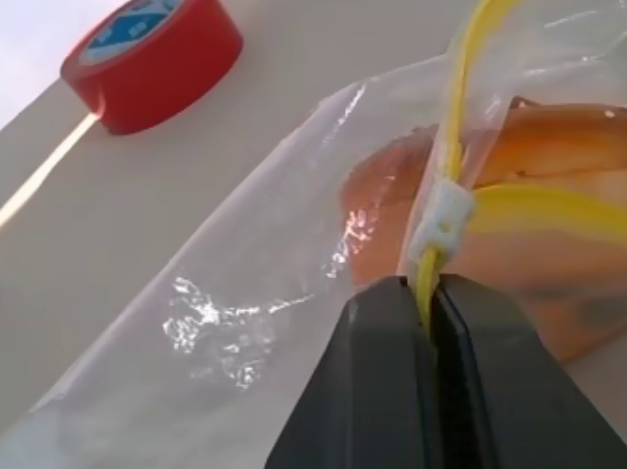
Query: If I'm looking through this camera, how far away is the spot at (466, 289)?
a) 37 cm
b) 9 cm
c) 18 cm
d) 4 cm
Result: b)
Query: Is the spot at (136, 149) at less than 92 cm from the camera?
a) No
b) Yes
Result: b)
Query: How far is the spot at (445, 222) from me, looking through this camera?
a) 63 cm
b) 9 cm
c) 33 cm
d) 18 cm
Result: b)
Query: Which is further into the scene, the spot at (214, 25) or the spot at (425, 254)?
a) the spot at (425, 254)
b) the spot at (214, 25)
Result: b)
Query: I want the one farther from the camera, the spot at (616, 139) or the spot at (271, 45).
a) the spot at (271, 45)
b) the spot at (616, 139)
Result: a)
